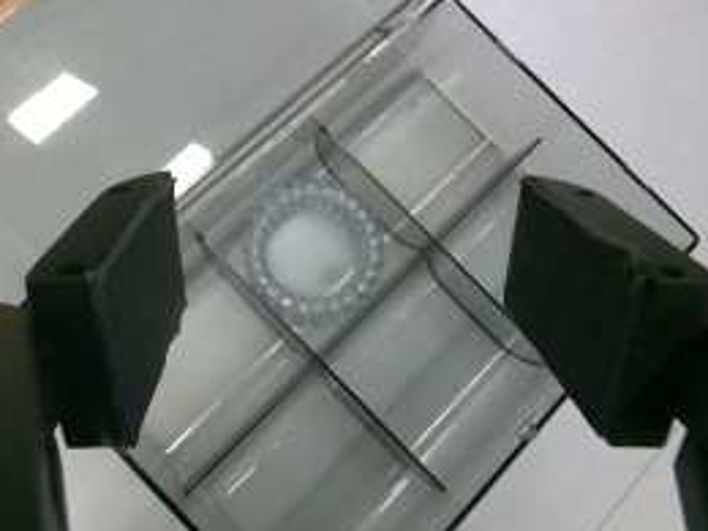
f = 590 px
Question: Point (x=377, y=200) is how far from point (x=270, y=355) (mm)? Return JSON.
Answer: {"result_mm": 72}

Question: distance camera point (x=379, y=287)
[mm] Return JSON.
Answer: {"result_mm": 228}

Question: Tell me if point (x=20, y=273) is beyond 500 millimeters from the camera. Return JSON.
Answer: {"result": false}

